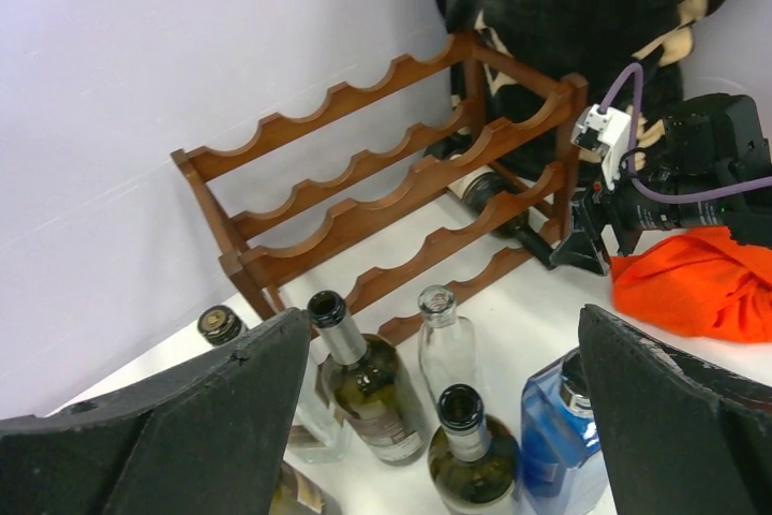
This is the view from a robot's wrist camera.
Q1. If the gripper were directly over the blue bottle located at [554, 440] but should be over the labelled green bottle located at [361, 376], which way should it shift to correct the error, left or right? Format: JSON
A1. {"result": "left"}

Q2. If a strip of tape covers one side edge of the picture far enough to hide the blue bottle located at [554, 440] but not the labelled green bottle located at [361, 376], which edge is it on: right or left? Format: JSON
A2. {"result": "right"}

